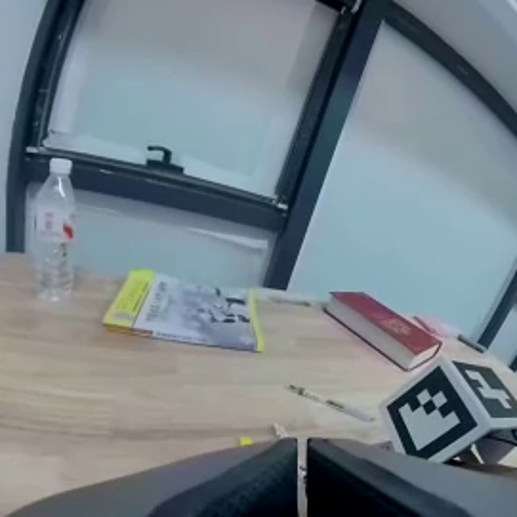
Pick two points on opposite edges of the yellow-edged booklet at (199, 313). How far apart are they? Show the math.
True size ≈ 26.5 cm
Opposite edges: (116, 297), (258, 325)
Size in the image = sqrt((258 - 116)^2 + (325 - 297)^2) = 145 px
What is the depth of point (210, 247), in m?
1.01
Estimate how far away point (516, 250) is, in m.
1.69
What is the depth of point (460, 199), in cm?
132.1
